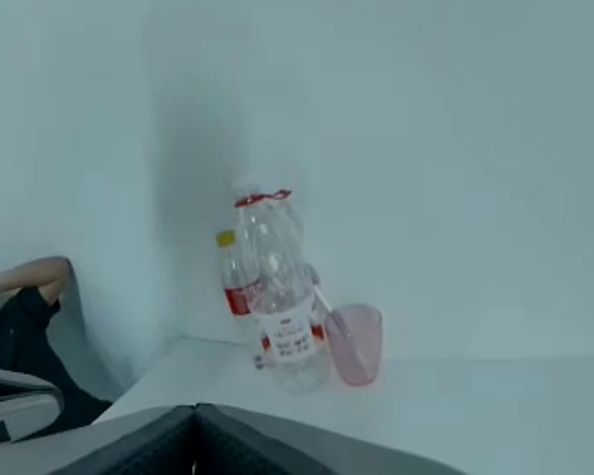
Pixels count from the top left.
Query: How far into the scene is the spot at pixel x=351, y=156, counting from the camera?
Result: Roughly 33.8 cm.
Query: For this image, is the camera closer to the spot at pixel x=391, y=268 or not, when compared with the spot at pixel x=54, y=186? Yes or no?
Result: Yes
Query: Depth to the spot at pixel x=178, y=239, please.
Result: About 46.9 cm from the camera.
